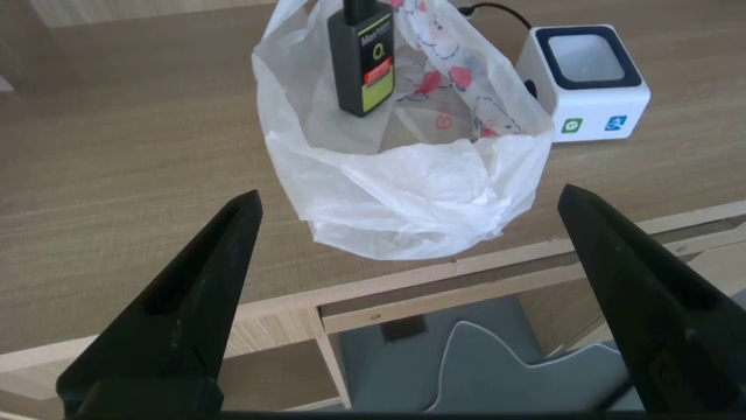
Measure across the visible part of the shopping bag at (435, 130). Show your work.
Physical span: about 21.6 cm
Edges: (262, 130), (554, 130)
Apparent span = 554 - 262 = 292 px
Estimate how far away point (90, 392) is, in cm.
6.4
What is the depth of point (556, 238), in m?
0.32
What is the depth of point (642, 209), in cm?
34.6
